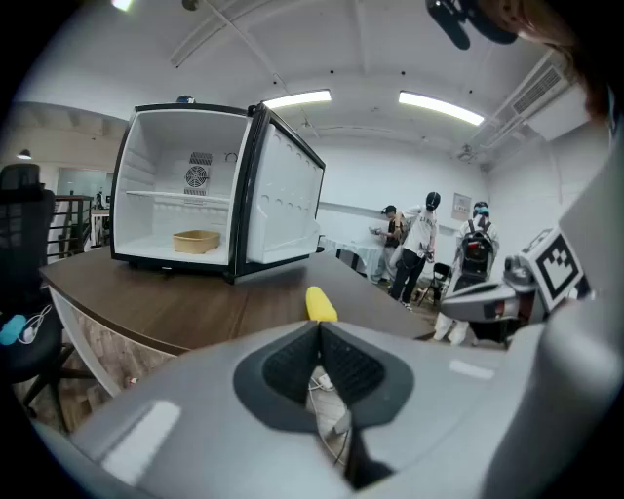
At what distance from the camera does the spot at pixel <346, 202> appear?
300.5 cm
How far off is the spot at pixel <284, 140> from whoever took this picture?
39.0 cm
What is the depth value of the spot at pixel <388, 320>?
33.3 cm
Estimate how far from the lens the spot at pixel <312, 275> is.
57.8 cm
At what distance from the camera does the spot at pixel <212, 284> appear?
35.3 cm
